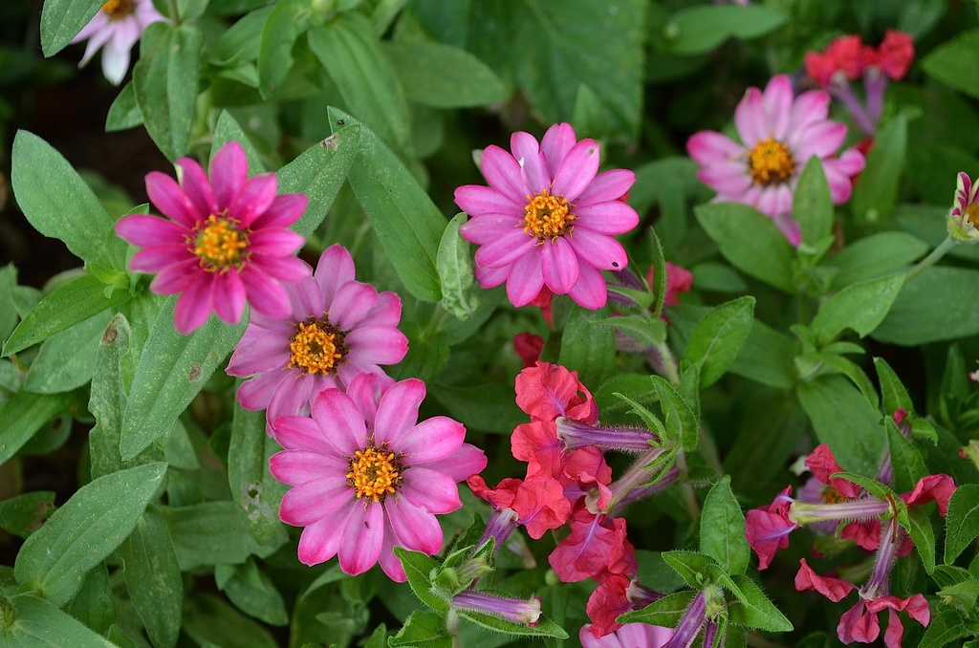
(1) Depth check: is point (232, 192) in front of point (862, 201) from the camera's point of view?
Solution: yes
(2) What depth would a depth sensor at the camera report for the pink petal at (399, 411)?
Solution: I'd estimate 36 cm.
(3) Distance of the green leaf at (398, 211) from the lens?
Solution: About 38 cm.
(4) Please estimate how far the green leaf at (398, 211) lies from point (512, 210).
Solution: Roughly 3 cm in a straight line.
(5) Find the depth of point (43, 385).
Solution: Roughly 39 cm from the viewpoint.
